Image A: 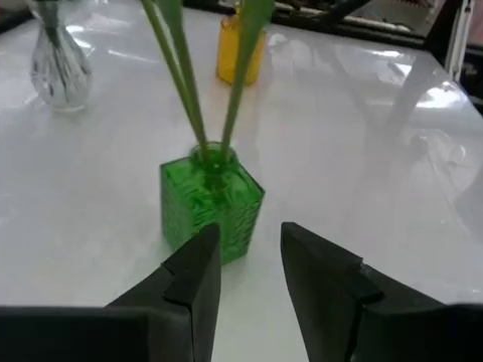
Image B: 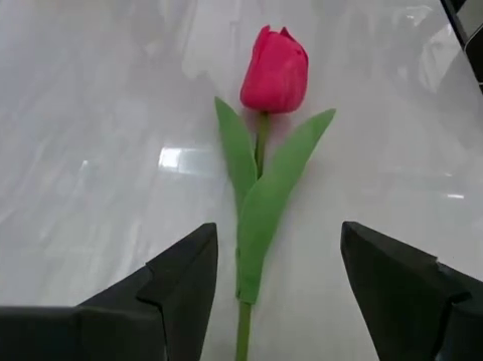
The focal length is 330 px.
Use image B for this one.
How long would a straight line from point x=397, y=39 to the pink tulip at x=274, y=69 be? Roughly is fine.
I'd say 14 cm.
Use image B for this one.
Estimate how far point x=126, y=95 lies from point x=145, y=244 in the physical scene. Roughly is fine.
roughly 9 cm
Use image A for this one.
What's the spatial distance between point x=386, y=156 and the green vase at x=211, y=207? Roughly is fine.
Roughly 27 cm.
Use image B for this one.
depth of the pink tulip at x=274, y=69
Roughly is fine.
Looks like 16 cm.
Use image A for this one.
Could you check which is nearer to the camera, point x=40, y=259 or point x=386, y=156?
Point x=40, y=259, I think.
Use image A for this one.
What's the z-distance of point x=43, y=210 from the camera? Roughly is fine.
About 25 cm.
